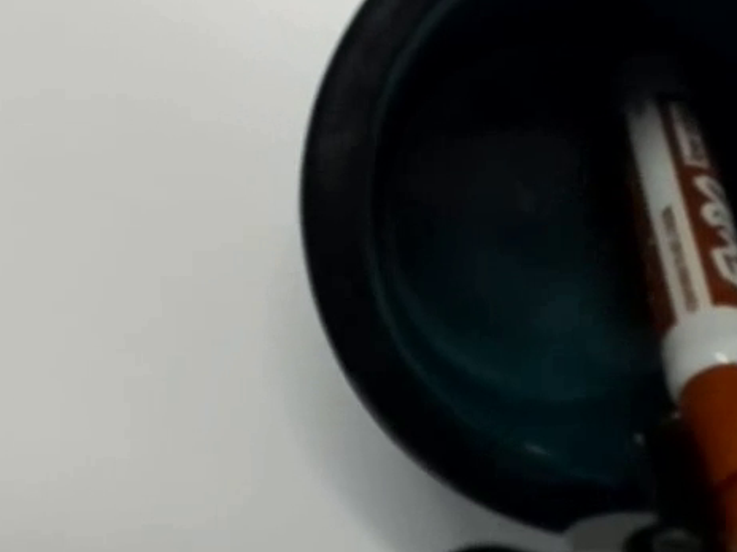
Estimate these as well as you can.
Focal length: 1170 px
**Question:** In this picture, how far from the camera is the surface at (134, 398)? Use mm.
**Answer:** around 260mm

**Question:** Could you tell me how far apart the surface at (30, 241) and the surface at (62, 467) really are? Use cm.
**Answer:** around 4.9cm

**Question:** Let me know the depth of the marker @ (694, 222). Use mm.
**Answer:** around 175mm

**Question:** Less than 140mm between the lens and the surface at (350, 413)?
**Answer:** no

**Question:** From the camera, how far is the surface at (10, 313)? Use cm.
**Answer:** around 26.0cm

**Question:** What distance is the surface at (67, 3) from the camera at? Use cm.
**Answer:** around 25.8cm

